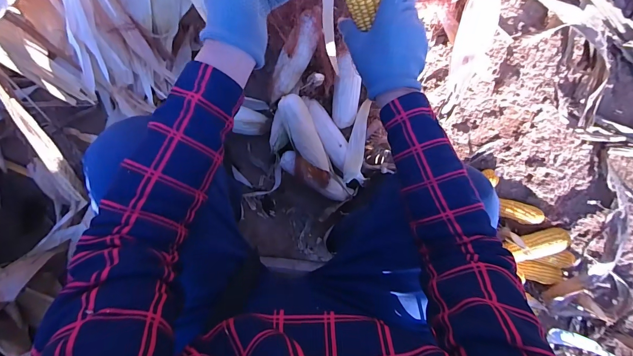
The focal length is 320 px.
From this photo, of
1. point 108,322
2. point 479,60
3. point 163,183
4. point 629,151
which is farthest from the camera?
point 629,151

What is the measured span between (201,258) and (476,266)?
0.299m

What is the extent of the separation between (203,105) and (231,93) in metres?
0.032

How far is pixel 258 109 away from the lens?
71.1 cm

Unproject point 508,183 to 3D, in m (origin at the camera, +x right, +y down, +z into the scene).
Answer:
(0.465, 0.014, 0.777)

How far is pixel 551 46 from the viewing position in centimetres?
64.2

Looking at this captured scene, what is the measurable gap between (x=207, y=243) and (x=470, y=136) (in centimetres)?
62.4

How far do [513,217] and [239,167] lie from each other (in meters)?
0.669

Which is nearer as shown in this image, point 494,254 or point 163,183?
point 163,183

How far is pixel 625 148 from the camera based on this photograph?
27.82 inches

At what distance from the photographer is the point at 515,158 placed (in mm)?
750

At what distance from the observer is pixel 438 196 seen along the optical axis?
34.4 centimetres

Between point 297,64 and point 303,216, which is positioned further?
point 303,216

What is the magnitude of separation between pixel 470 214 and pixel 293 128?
1.335ft

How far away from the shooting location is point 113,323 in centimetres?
21.6

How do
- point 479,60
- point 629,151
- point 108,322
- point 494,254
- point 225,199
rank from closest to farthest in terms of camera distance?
point 108,322, point 494,254, point 225,199, point 479,60, point 629,151

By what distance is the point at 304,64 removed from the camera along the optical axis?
673 mm

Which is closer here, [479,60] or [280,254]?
[479,60]

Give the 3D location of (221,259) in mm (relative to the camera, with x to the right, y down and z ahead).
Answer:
(-119, 102, 403)

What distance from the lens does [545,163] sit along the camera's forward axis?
2.395 ft

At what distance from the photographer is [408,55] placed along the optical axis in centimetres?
36.7

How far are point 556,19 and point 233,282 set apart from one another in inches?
29.29

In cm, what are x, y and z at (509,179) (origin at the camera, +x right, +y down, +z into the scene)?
(46.5, 0.3, 77.5)
